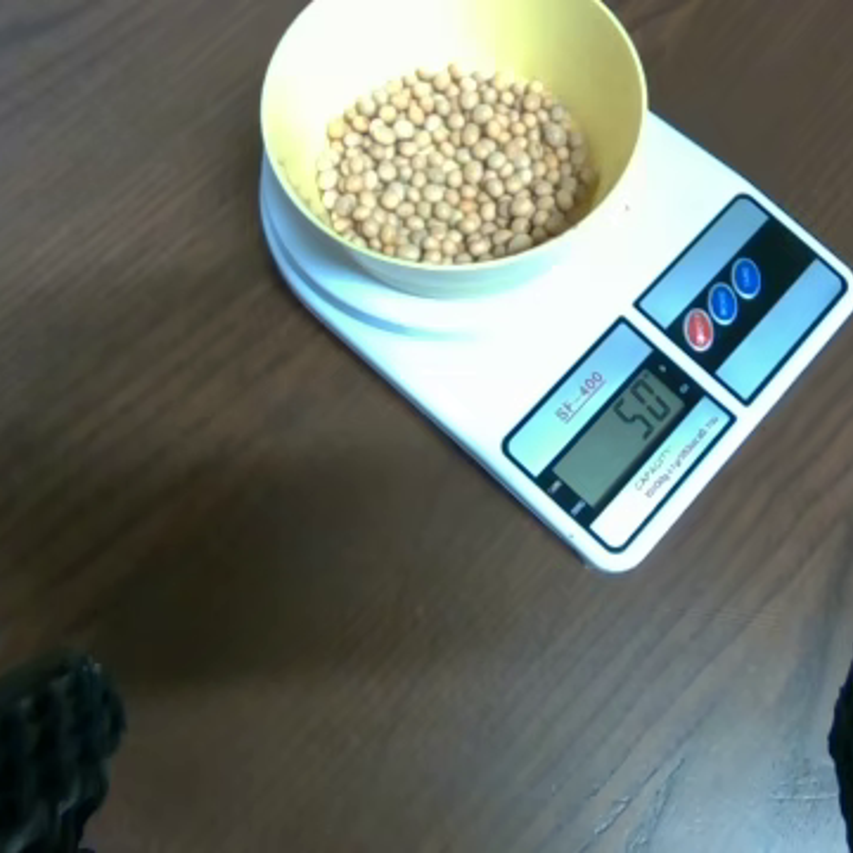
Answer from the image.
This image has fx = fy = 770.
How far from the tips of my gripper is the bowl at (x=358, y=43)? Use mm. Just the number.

241

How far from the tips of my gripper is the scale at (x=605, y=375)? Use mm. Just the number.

189

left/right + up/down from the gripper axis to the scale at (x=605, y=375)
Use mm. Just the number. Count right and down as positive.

[44, 31]

